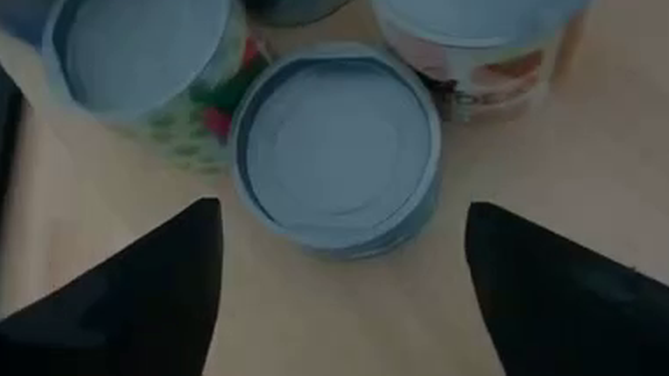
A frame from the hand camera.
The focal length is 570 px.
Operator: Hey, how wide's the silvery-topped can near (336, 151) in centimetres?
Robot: 6.2cm
